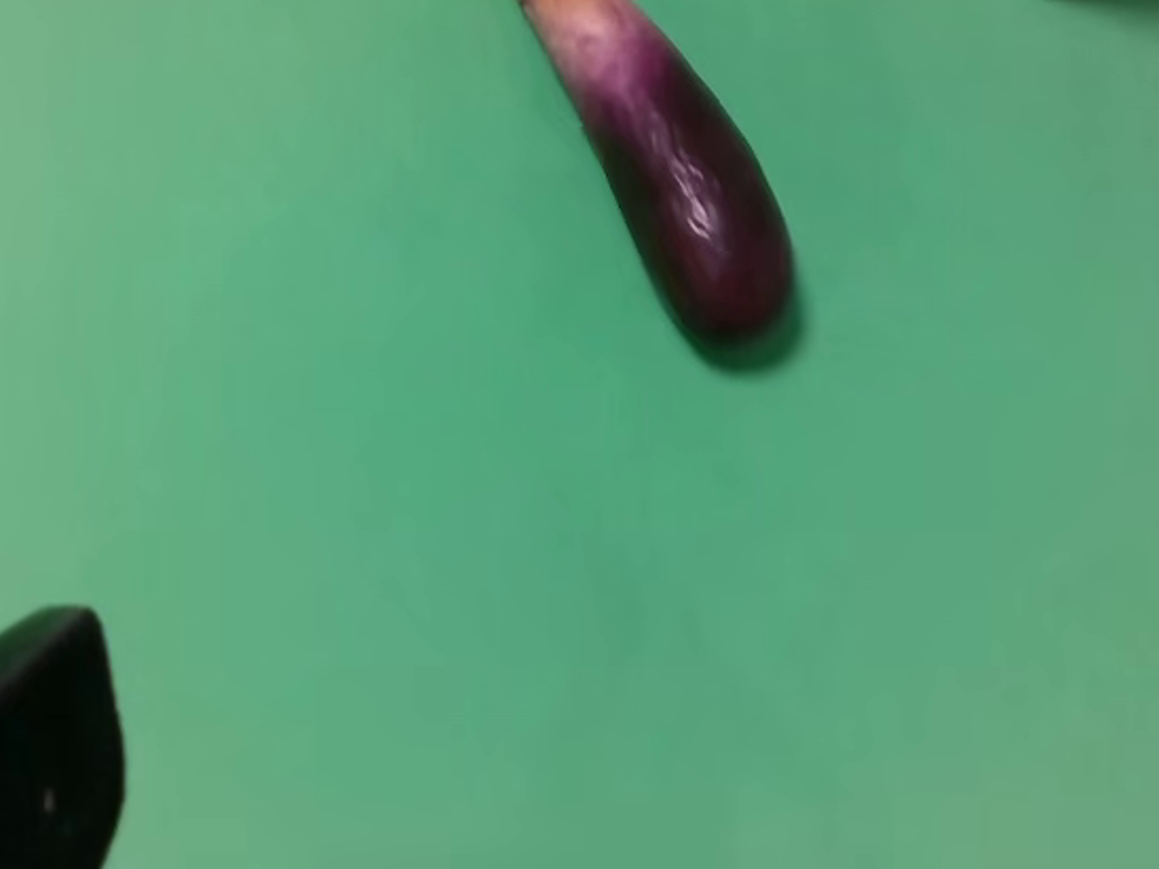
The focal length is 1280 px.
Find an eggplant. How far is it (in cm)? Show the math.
Pixel: (680, 167)
Endpoints: (591, 143), (707, 87)
Span in the image = √((707 − 591)² + (143 − 87)²) = 129 px
True span ≈ 3.4 cm
Distance = focal length × true span / span in the image = 1280 × 3.4 / 129 = 33.7 cm
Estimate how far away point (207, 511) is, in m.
0.310
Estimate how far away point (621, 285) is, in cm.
34.9
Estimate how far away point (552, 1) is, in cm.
36.1
